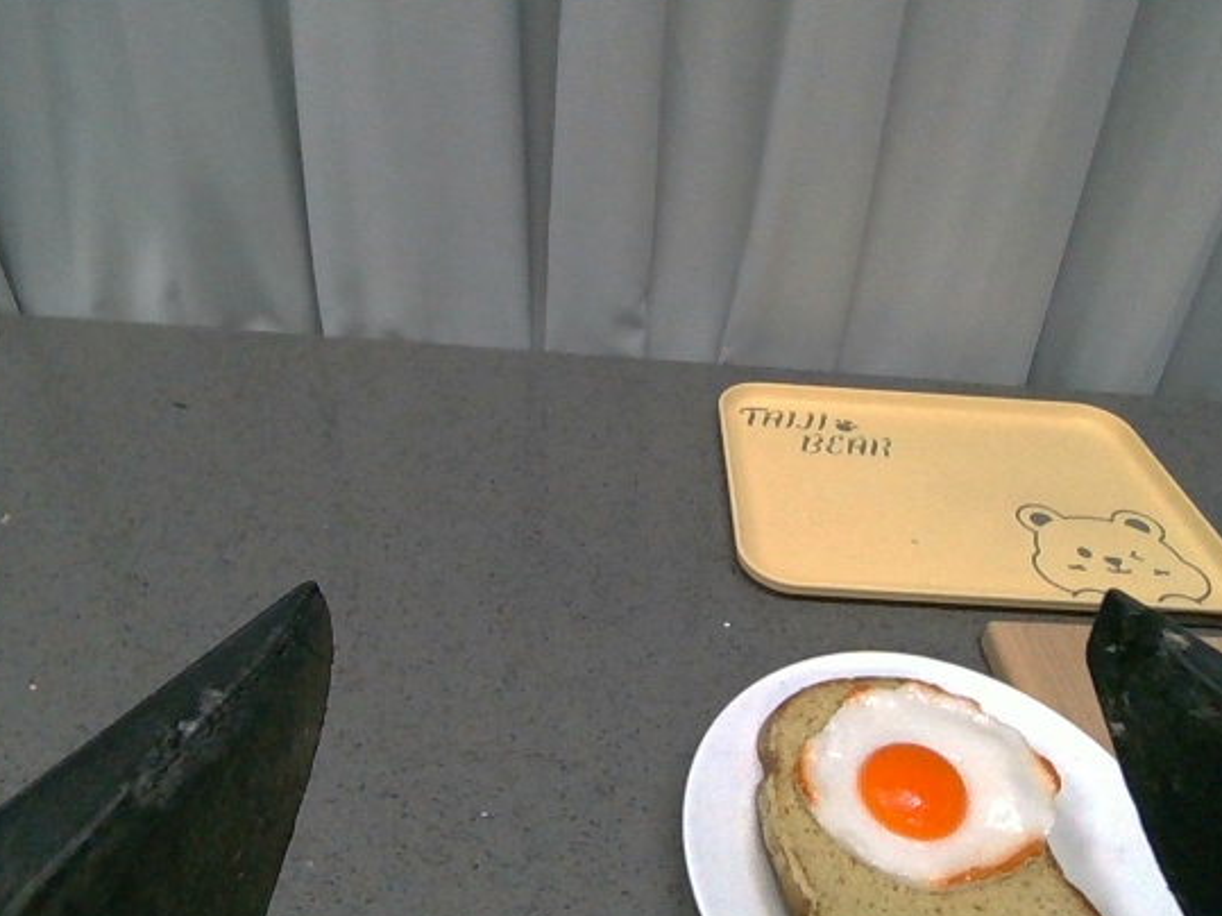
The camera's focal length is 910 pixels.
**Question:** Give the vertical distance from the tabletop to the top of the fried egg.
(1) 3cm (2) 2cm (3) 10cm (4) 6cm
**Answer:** (4) 6cm

